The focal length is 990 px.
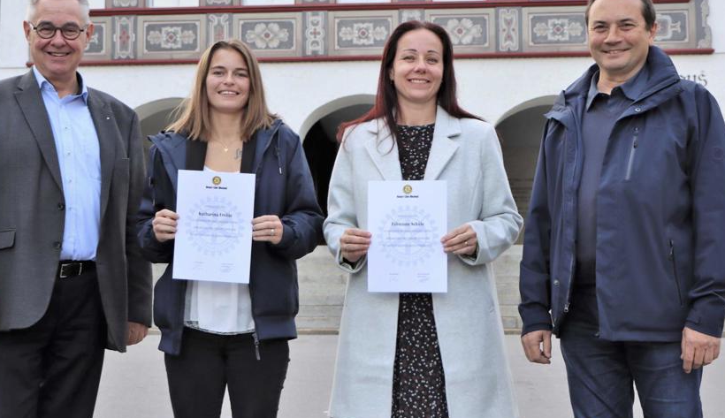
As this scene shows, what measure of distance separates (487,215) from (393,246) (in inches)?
15.8

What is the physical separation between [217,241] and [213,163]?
0.37 metres

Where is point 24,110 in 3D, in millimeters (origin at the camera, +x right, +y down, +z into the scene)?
(-1298, -377, 3775)

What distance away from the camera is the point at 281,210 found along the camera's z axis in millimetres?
3918

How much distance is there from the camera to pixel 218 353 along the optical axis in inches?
148

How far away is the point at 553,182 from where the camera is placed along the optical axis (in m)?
3.76

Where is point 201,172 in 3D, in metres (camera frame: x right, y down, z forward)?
(-0.62, -0.14, 3.76)

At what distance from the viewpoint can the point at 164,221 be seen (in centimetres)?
374

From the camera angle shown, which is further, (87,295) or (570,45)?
(570,45)

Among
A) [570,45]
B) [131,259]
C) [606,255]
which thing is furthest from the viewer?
[570,45]

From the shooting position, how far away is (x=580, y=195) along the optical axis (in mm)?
3603

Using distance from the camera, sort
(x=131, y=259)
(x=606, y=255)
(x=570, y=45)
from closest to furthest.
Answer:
(x=606, y=255), (x=131, y=259), (x=570, y=45)

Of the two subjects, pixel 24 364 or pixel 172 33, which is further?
pixel 172 33

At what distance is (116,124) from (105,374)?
624 cm

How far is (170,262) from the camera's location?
12.7 ft

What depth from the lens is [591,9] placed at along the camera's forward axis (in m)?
3.72

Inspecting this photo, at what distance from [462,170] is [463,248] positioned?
346 mm

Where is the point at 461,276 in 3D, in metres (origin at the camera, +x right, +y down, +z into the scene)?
(0.37, 0.25, 3.64)

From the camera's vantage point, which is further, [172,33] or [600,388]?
[172,33]

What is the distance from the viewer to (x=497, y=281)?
1656 centimetres

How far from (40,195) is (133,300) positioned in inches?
24.9

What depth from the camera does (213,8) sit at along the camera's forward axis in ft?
64.8

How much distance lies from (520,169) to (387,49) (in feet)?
67.8
